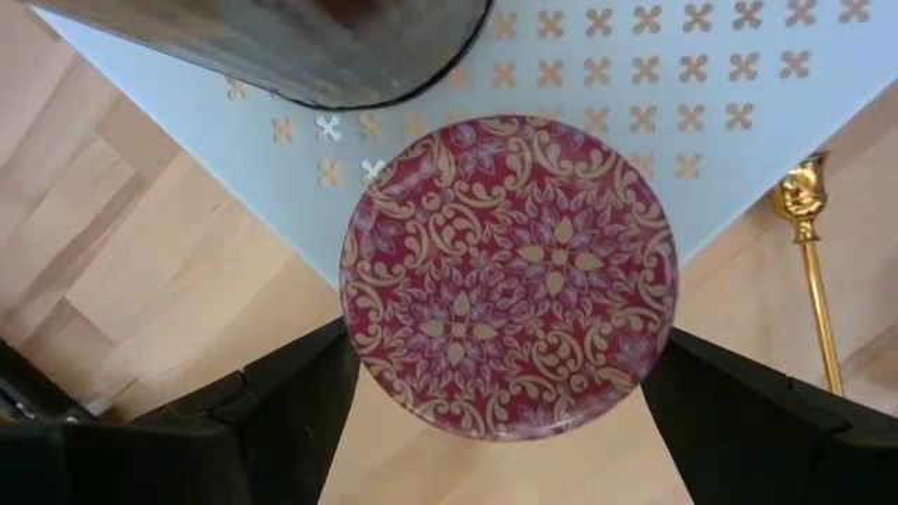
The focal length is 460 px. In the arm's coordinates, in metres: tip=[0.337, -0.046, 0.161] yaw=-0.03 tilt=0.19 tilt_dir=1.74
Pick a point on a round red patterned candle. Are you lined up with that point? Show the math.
Round red patterned candle: at (508, 278)
Where the gripper would land: (495, 336)
Error right in the picture: about 0.001 m
Error up in the picture: about 0.019 m
Picture right, in the arm's axes = (cos(yaw), sin(yaw)) = (cos(-0.03), sin(-0.03)) = (1.000, -0.030)
Picture up, in the arm's axes = (-sin(yaw), cos(yaw)) = (0.030, 1.000)
Move = error right * picture right + error up * picture up = 0.001 * (1.000, -0.030) + 0.019 * (0.030, 1.000) = (0.002, 0.019) m
Target = tip + move = (0.337, -0.046) + (0.002, 0.019) = (0.339, -0.027) m
Distance to move = sqrt(0.002^2 + 0.019^2) = 0.019 m
Lined up (within 0.02 m)? 0.019 < 0.02, so yes
